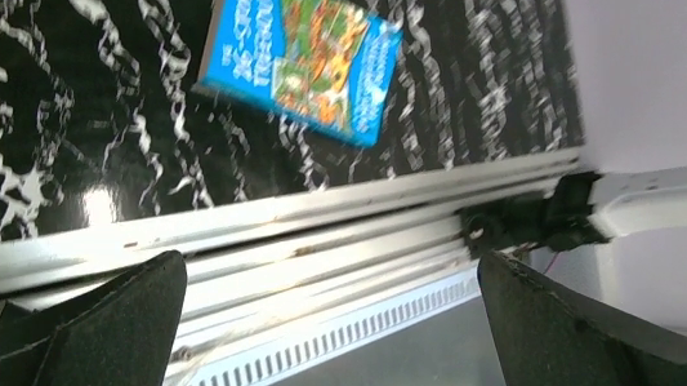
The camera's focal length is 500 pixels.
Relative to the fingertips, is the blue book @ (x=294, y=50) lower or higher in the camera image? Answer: higher
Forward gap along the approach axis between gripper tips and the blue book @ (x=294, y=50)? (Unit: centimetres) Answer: approx. 34.1cm
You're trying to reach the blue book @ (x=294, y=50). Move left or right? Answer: left
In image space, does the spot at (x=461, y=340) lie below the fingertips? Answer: yes
